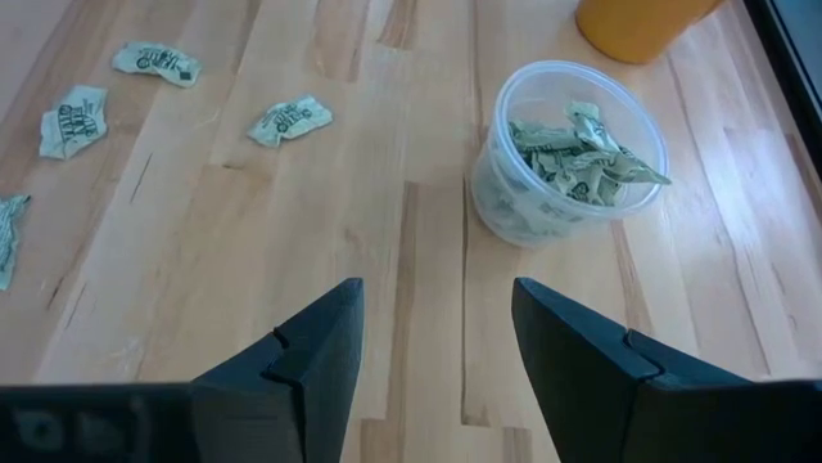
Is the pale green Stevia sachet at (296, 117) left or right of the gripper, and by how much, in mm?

Left: 90 mm.

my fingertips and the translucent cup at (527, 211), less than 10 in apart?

Yes.

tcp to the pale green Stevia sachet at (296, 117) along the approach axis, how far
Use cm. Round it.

21 cm.

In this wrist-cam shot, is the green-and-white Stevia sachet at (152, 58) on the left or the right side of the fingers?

Left.

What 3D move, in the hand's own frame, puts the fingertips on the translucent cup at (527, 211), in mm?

Right: 58 mm, down: 20 mm and forward: 135 mm.

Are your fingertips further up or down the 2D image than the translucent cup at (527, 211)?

Down.

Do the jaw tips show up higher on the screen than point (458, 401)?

Yes.

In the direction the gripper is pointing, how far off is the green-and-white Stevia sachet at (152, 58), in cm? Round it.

21 cm.

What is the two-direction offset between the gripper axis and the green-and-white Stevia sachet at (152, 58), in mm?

Left: 189 mm and up: 65 mm.

